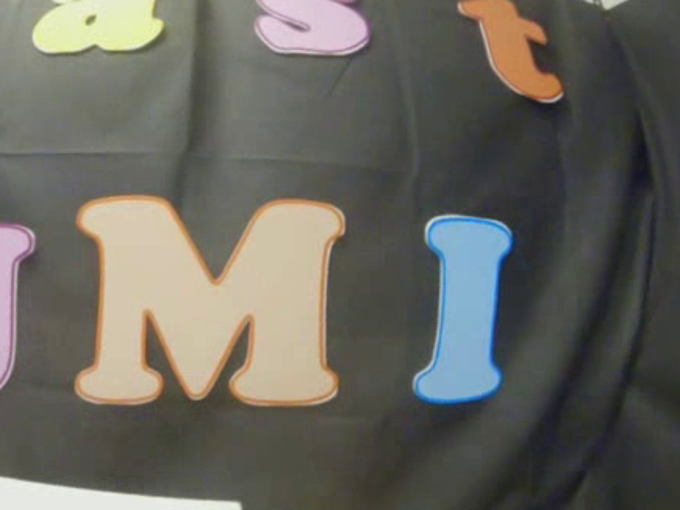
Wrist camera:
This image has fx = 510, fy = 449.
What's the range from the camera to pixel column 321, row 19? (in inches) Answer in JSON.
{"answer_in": 31.5}

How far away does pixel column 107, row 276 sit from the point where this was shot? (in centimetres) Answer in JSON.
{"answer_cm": 61.7}

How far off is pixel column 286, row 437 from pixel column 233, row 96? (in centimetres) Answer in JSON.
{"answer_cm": 56.6}

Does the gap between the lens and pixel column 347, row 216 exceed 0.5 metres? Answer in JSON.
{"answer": true}

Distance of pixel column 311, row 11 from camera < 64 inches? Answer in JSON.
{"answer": true}

